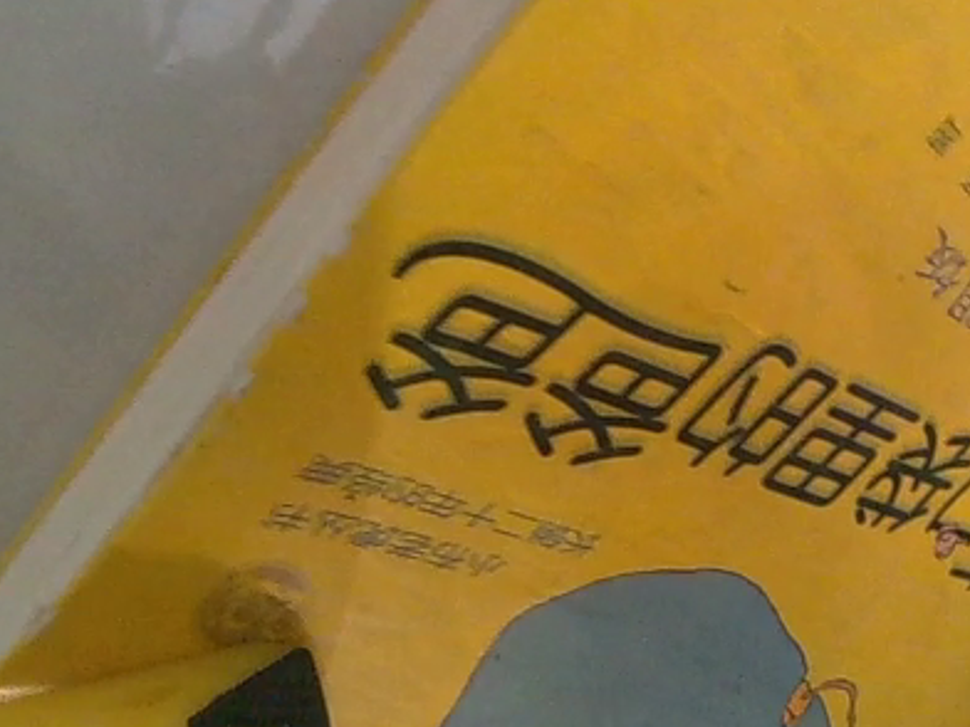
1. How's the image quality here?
It's soft and a bit grainy, with small text hard to read.
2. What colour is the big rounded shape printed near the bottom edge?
It's a dull blue-grey.
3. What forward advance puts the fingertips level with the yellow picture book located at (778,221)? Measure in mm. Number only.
15
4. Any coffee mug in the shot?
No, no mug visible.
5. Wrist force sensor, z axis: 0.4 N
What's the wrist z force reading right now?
0.4 N
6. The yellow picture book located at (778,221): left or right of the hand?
right
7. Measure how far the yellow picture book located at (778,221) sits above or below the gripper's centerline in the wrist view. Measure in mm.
up: 41
